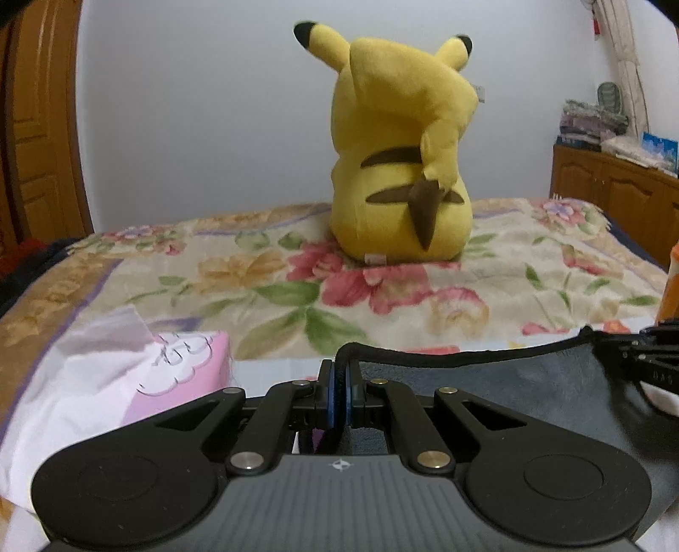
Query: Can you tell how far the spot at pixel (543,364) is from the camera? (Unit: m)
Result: 0.232
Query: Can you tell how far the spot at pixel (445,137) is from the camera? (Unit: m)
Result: 0.374
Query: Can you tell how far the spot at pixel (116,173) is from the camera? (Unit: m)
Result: 1.206
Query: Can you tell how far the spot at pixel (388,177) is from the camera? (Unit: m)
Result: 0.428
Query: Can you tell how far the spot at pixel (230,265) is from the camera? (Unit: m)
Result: 0.500
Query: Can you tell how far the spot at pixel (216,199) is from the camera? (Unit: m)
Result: 1.375
